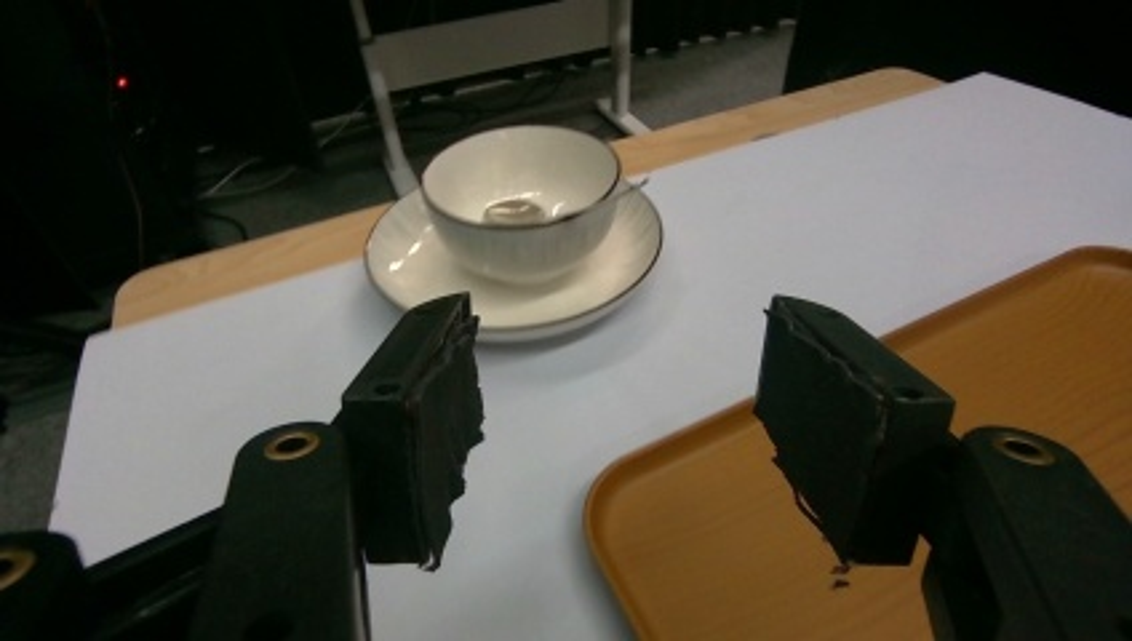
Judging by the image, how wide do you think the bowl near (521,188) is, in metres? Digits only. Answer: 0.10
Now determine: the tray near (716,562) or the bowl near (521,188), which is farther from the camera? Answer: bowl
How far does the bowl near (521,188) sit from the tray near (716,562), in metres? Digits only. Answer: 0.25
